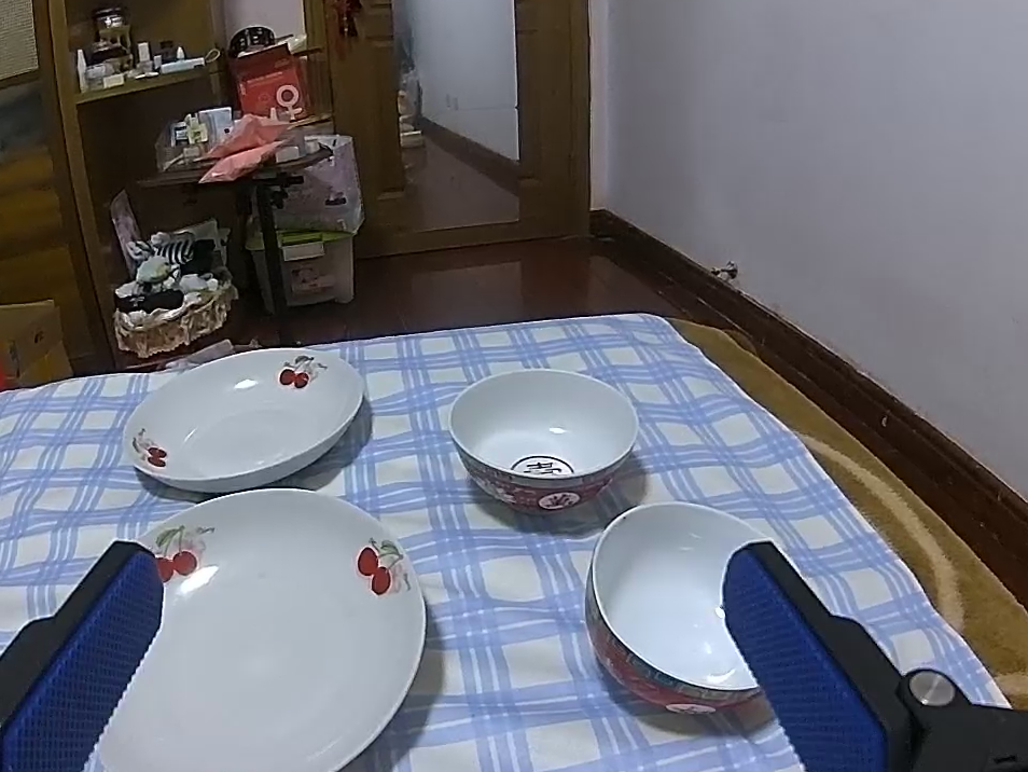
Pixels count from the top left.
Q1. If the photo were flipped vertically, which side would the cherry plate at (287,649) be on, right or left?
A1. Left.

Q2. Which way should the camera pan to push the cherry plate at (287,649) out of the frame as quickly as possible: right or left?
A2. Right.

